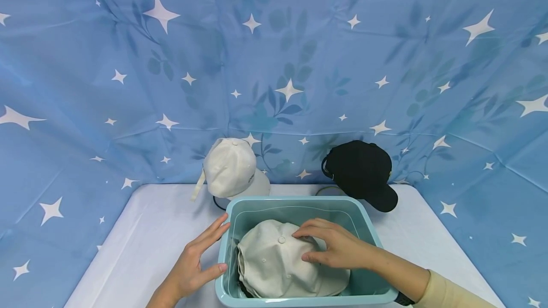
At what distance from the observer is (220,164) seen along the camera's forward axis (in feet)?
1.667

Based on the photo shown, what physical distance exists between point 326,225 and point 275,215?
193 mm

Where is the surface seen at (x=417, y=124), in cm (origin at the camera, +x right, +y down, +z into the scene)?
(41.3, -9.4, 56.4)

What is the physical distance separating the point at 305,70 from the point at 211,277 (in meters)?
0.480

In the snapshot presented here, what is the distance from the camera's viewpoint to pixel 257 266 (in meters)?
0.416

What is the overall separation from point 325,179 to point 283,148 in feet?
0.845

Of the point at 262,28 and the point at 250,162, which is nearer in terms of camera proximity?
the point at 262,28

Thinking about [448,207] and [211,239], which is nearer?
[211,239]

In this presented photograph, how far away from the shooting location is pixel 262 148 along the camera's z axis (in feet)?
2.063

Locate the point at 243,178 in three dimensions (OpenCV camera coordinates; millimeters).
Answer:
(-70, 73, 532)

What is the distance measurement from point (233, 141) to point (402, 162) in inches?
23.14

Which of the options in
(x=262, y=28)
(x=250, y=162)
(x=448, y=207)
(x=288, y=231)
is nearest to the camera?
(x=262, y=28)

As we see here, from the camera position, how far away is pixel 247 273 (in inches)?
16.52

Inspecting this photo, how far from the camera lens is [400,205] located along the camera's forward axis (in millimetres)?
675

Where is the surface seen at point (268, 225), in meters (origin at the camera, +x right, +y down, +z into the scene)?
(-0.004, 0.176, 0.446)

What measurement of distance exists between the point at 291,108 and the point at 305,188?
1.194 feet

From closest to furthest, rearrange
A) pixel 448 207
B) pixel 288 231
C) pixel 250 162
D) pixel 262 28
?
pixel 262 28
pixel 288 231
pixel 250 162
pixel 448 207

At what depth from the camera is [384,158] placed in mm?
521

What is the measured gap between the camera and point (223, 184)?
0.515 metres

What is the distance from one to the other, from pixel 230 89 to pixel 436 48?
448mm

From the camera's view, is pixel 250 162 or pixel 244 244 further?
pixel 250 162

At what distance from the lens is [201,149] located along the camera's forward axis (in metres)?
0.631

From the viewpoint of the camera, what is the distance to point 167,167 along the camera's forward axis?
66.8cm
